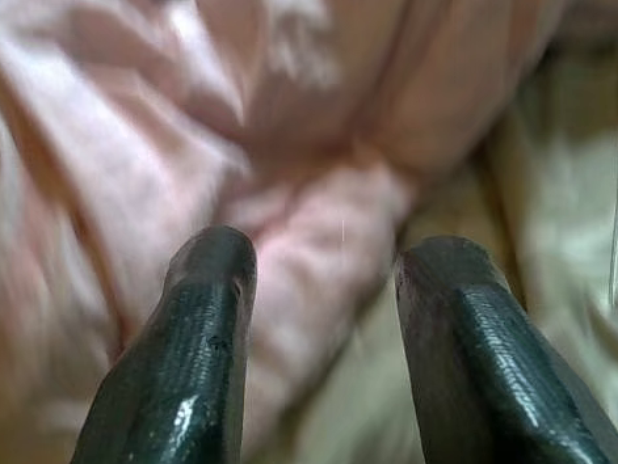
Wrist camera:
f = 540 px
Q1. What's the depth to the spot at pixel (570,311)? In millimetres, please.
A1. 235 mm

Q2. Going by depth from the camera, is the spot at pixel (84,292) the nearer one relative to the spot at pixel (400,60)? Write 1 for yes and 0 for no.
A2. 1

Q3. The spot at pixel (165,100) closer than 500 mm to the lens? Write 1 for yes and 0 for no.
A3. 1

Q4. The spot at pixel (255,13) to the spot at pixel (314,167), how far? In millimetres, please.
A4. 75 mm

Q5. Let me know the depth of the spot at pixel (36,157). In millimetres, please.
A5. 167 mm

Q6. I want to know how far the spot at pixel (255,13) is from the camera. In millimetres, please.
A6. 240 mm

